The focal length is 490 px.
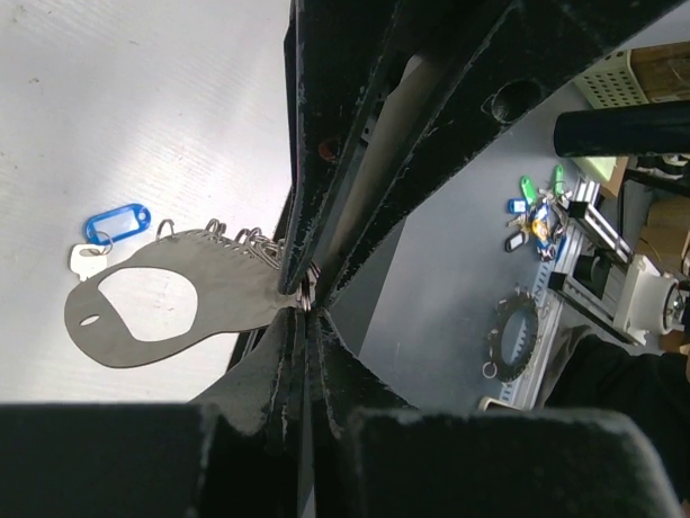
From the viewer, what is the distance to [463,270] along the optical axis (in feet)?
2.150

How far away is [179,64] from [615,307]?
3.064ft

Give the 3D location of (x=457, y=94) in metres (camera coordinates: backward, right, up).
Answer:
(-0.094, 0.021, 0.031)

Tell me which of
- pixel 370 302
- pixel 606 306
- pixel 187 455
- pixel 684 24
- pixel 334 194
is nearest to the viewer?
pixel 187 455

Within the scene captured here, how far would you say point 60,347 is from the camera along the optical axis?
334mm

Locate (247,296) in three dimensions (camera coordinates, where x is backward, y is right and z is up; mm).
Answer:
(-176, -36, -14)

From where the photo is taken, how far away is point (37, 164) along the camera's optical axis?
1.020ft

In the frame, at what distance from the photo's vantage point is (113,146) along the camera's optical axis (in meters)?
0.342

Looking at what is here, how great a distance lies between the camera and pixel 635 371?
1044 millimetres

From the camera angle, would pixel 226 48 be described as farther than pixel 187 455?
Yes

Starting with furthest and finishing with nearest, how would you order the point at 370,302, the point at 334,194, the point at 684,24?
the point at 370,302, the point at 684,24, the point at 334,194

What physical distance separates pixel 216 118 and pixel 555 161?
58.5 cm

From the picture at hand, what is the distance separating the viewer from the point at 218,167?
40.1 cm

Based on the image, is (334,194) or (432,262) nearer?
(334,194)

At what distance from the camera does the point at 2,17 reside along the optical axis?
28.8 centimetres

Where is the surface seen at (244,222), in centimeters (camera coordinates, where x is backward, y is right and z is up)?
(-42.5, -8.9, 3.2)

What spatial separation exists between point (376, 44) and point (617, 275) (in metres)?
1.047

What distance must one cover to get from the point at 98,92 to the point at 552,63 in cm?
33.1

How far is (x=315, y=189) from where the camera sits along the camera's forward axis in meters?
0.117

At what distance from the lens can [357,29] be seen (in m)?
0.089

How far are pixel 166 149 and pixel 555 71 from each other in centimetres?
33.4

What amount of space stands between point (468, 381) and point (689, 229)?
348.8 cm

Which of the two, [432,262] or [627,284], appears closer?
[432,262]
